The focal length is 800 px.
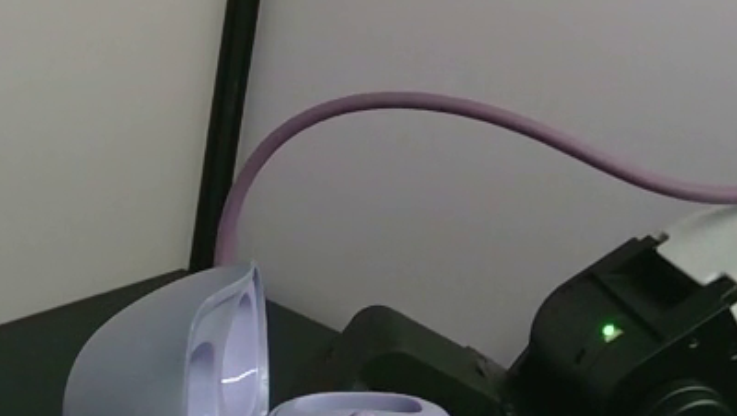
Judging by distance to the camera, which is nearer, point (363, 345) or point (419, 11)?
point (363, 345)

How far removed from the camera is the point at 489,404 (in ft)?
0.93

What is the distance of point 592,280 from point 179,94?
676 millimetres

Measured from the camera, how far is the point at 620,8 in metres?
0.72

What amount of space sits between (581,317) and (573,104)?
19.25 inches

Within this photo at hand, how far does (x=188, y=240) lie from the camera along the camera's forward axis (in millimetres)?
996

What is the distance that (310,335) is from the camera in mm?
875

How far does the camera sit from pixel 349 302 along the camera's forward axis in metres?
0.93

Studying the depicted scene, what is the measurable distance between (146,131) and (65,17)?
174 millimetres

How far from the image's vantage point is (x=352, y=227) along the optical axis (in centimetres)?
90.4

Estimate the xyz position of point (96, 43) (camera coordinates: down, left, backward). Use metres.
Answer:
(-0.162, 0.267, -0.772)

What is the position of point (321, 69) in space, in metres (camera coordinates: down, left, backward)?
(-0.158, 0.053, -0.895)

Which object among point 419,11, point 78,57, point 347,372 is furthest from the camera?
point 419,11

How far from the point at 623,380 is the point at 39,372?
58.3 centimetres

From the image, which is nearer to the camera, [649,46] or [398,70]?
[649,46]

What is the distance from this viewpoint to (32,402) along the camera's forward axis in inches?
26.35

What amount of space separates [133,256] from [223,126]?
0.607 feet

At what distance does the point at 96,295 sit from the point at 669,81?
0.62m

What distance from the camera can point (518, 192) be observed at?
2.616 feet

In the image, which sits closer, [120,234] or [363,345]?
[363,345]

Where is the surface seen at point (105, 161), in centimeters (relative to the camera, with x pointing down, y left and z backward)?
(-5.0, 27.6, -83.6)

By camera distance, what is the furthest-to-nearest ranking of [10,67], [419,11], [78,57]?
[419,11], [78,57], [10,67]

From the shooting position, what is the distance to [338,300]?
935mm
